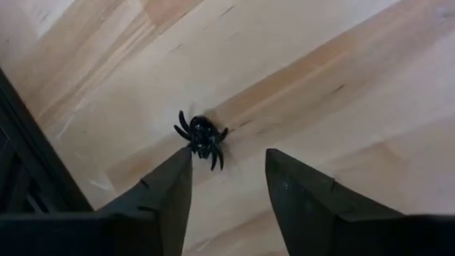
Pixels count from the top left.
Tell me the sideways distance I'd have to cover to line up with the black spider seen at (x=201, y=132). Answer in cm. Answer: left 1.3 centimeters
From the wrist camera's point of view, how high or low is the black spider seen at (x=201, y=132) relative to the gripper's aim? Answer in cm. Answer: up 0.2 centimeters
